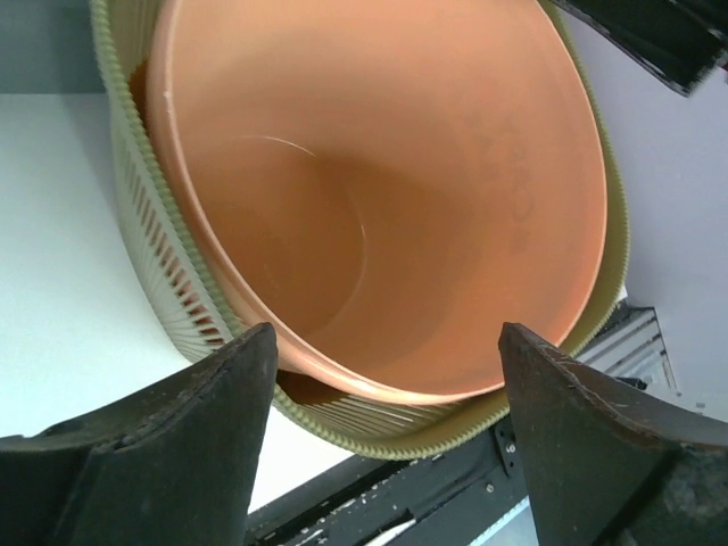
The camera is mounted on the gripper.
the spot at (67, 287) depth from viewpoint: 40.1 centimeters
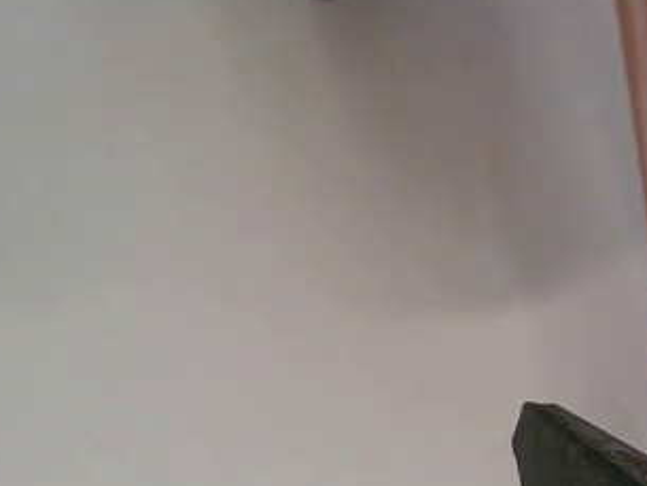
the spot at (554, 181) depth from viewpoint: 62.8 centimeters
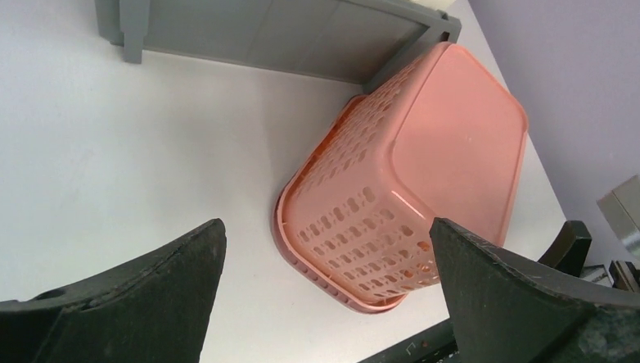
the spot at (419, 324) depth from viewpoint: 44.3 centimeters
